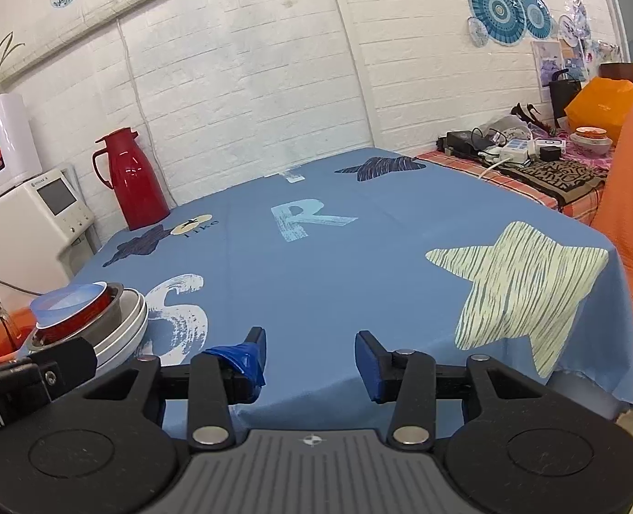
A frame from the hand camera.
Operator: Checking: how far is pixel (352, 503) from my camera right now? Roughly is fine.
Robot: Around 4 cm.
Operator: How far is pixel (112, 422) to pixel (352, 503)? Roughly is fine.
Robot: Around 5 cm.
Operator: How far apart are pixel (404, 71) and pixel (217, 29) in real space, point to point? Roughly is fine.
Robot: Around 62 cm.
